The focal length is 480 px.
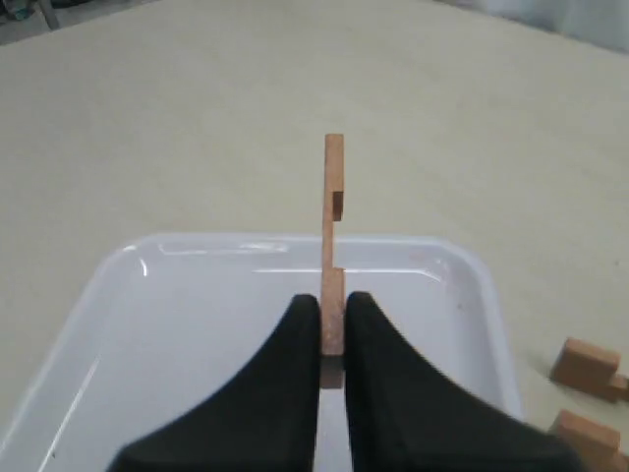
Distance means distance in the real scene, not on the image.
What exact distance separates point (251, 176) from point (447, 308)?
0.154 metres

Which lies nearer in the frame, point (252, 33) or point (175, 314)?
point (175, 314)

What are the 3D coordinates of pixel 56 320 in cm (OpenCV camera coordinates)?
(-12.5, 5.1, 23.8)

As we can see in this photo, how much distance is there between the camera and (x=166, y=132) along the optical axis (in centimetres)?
36.7

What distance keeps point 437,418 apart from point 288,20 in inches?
20.83

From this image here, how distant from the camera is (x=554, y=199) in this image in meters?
0.281

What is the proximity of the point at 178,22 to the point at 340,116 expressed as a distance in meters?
0.287

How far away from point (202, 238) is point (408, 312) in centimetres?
11.5

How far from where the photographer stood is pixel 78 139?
0.366m

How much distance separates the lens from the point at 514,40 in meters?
0.453

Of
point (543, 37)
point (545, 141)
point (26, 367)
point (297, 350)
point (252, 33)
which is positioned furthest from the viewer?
point (252, 33)

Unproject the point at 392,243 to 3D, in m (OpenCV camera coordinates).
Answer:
(0.041, 0.014, 0.249)

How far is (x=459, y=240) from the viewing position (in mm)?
261

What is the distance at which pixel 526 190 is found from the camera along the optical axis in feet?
0.948

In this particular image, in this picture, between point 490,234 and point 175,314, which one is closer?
point 175,314

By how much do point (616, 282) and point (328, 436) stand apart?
15.5 cm

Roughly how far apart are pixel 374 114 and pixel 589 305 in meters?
0.202

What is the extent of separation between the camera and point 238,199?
30.0cm

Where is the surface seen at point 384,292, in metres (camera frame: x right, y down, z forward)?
(0.035, 0.038, 0.236)

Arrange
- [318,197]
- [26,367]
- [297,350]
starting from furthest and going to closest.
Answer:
1. [318,197]
2. [26,367]
3. [297,350]

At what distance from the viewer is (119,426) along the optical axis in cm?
19.5

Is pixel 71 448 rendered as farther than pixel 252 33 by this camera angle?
No

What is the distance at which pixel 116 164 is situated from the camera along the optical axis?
338mm
